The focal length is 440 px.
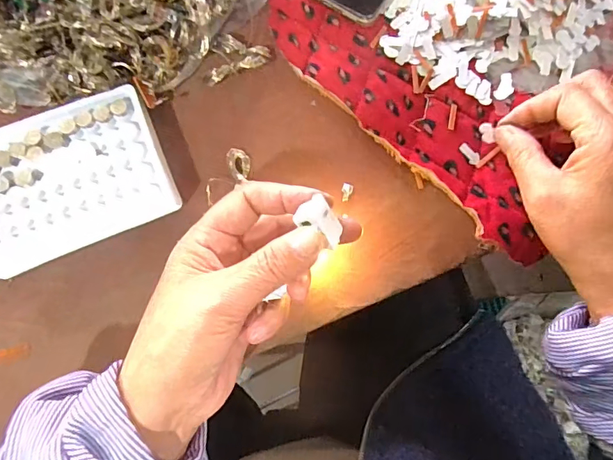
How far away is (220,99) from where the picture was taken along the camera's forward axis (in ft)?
1.108

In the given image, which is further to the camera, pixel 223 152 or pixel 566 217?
pixel 223 152

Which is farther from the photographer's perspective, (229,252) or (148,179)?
(148,179)

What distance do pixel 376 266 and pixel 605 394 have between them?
0.152m

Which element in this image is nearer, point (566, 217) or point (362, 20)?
point (566, 217)

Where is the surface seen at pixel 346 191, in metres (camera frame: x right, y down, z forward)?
(0.030, -0.029, 0.322)

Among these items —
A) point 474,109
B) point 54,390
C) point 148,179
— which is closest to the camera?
point 54,390

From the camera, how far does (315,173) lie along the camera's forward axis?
0.328 metres

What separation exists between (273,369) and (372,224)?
780 millimetres

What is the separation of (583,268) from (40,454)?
11.91 inches

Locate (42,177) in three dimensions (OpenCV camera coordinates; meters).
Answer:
(-0.175, -0.035, 0.298)

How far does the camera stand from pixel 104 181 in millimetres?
298

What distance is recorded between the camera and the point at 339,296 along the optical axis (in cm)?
30.9

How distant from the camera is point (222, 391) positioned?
0.822 ft

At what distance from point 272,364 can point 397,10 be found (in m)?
0.844

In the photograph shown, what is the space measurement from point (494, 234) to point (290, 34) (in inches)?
8.41

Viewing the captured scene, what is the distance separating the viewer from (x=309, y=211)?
0.235m

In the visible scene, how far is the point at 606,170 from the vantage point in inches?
9.44

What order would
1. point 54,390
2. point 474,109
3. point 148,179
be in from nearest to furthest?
point 54,390
point 148,179
point 474,109

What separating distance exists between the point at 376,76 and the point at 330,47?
4.2 centimetres

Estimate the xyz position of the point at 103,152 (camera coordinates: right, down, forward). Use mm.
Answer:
(-136, -52, 300)

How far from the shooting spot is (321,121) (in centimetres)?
33.5

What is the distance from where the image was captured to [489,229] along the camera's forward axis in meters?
0.305
